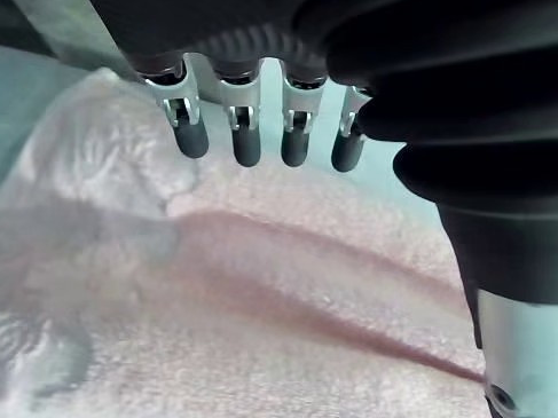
### Does this frame include the towel? (Y/N)
Y.

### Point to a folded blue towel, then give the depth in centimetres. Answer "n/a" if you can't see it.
n/a

